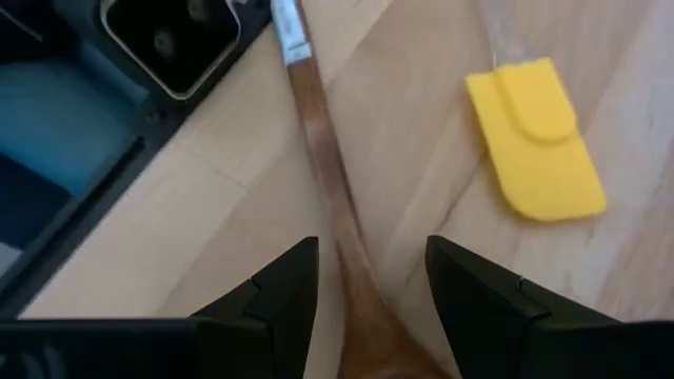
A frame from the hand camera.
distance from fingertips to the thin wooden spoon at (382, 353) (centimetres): 3.1
